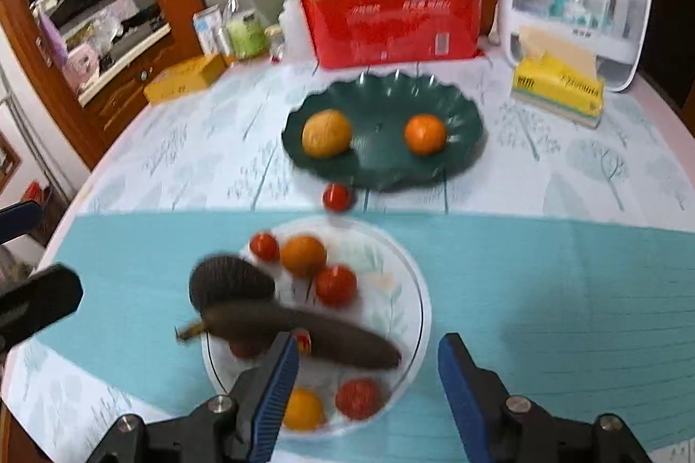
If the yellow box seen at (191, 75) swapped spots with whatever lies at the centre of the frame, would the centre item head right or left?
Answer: left
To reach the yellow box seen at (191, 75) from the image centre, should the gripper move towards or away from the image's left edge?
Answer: towards
